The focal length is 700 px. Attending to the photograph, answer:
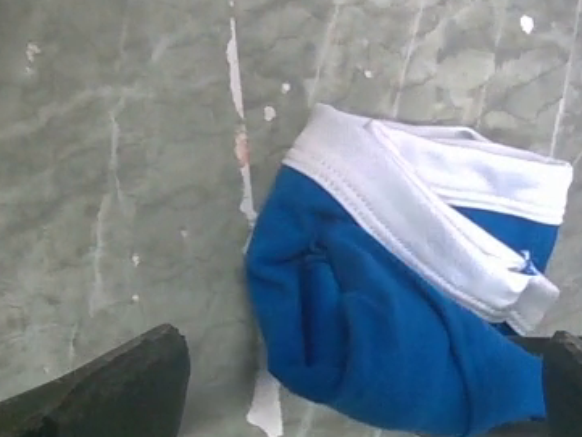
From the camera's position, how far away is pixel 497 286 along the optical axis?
190 millimetres

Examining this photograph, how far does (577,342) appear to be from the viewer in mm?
123

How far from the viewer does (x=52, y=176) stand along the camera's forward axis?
0.536 feet

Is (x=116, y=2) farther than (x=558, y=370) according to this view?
Yes

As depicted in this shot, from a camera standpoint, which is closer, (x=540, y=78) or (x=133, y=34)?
(x=133, y=34)

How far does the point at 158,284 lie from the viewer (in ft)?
0.579

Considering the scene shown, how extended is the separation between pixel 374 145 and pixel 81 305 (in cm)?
8.1

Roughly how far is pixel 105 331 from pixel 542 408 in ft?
0.363

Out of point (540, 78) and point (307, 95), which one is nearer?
point (307, 95)

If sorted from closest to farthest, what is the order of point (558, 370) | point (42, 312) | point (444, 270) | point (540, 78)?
point (558, 370)
point (42, 312)
point (444, 270)
point (540, 78)

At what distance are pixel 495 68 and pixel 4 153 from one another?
0.157 metres

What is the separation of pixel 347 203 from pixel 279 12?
5.6cm

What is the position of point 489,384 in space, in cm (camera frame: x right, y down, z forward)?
(5.0, 4.2, 16.9)

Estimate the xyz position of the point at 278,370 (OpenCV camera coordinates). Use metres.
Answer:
(-0.003, 0.039, 0.178)

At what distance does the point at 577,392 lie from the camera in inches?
4.44

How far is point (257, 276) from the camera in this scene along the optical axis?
0.183 metres

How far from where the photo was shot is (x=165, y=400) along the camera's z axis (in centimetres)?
13.8

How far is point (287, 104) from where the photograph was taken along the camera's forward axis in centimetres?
19.4

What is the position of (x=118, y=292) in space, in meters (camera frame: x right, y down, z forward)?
(-0.040, 0.018, 0.172)

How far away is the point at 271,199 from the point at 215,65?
0.120ft

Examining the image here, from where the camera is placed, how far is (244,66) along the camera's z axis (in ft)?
0.614

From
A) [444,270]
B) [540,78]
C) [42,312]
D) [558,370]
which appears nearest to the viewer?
[558,370]

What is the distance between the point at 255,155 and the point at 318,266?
3.5cm
